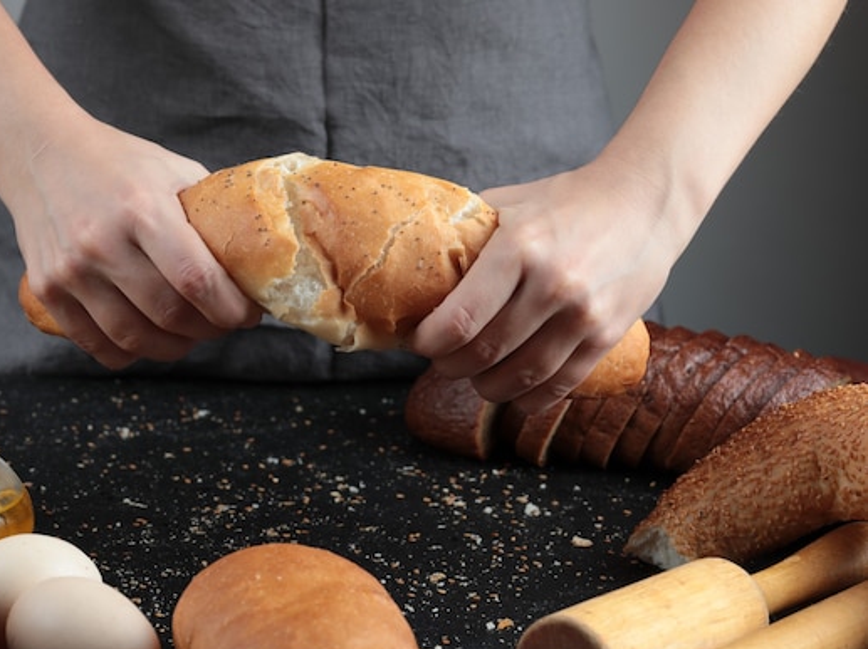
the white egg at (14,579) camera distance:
37.2 inches
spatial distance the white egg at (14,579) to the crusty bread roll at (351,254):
8.4 inches
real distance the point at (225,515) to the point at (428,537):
4.1 inches
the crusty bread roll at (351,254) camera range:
40.4 inches
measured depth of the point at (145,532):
43.7 inches
